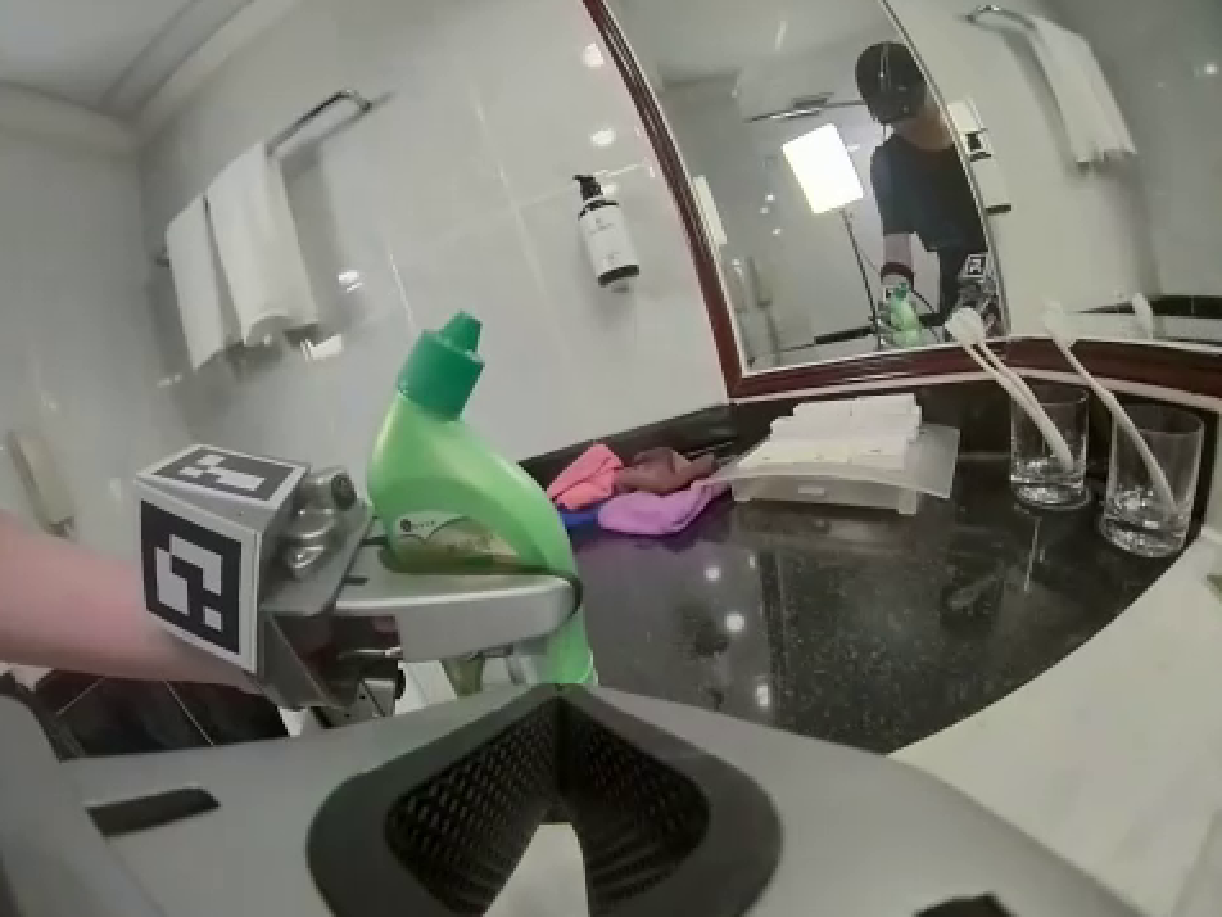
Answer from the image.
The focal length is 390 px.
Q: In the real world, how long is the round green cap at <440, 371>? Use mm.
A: 44mm.
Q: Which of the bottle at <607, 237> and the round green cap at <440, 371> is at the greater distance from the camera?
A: The bottle.
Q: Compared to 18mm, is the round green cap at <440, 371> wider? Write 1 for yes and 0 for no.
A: 1
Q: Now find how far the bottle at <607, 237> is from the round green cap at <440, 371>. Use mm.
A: 458mm.
